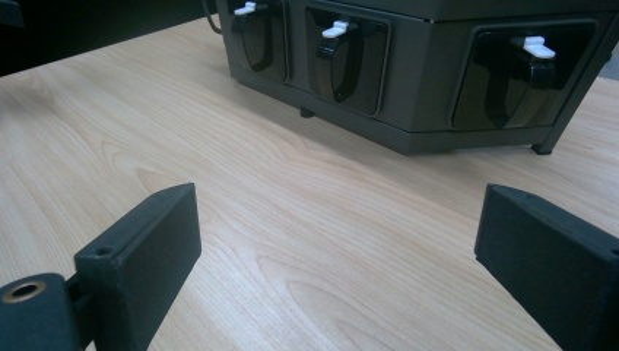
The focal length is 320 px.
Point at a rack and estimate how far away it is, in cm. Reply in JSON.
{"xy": [438, 66], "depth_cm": 24.4}
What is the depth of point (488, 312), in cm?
19.4
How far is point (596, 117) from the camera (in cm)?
35.3
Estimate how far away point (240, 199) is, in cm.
27.5
